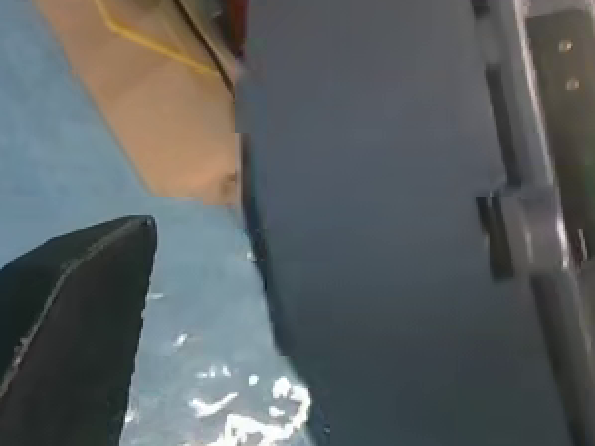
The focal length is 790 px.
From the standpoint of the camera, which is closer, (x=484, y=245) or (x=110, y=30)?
(x=484, y=245)

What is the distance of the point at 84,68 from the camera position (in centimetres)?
49.3

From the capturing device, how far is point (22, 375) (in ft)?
0.227

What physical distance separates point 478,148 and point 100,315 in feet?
0.148

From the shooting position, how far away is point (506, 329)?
0.085m

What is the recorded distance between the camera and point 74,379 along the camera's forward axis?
8.0 centimetres

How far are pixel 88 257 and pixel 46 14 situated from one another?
45.1 centimetres

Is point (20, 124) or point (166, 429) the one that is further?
point (20, 124)

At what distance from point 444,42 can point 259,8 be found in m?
0.025

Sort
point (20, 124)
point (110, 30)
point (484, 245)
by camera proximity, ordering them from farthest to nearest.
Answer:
1. point (110, 30)
2. point (20, 124)
3. point (484, 245)

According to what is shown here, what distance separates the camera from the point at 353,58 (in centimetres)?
9.0

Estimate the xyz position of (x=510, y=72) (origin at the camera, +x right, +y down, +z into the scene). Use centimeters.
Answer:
(2.4, -1.7, 8.5)

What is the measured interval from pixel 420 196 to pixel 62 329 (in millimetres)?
39

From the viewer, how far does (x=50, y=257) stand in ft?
0.273

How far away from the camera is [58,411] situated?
7.6 centimetres

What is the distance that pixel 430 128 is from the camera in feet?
0.273

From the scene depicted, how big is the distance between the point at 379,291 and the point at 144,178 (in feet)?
1.306

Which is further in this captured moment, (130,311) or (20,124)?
(20,124)

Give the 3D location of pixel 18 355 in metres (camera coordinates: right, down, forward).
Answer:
(-0.024, 0.011, 0.069)

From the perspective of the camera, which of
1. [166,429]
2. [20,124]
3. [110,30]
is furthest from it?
[110,30]

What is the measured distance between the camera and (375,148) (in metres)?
0.085

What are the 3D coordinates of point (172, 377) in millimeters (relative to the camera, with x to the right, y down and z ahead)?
(-55, 68, 354)

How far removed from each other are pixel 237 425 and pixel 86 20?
319 mm
